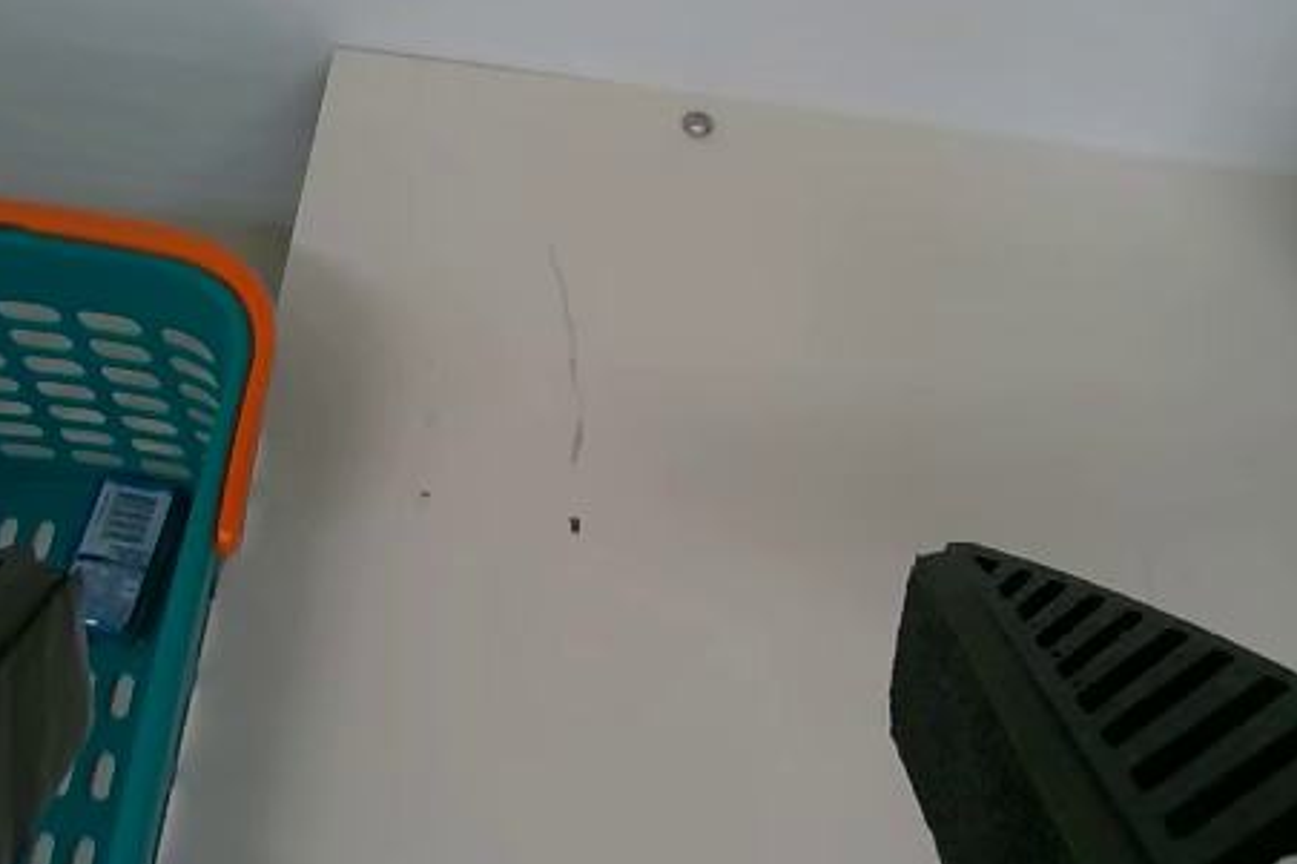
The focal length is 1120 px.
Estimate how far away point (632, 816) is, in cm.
38.3
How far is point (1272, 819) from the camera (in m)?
0.074
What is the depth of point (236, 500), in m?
0.355
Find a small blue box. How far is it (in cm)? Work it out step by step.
Position in the image: (121, 552)
Edges: (93, 626), (139, 487)
Size in pixels = √((139 − 93)² + (626 − 487)²) = 146 px
True size ≈ 7.0 cm
Depth = focal length × true size ÷ size in pixels = 1120 × 7.0 ÷ 146 = 53.7 cm
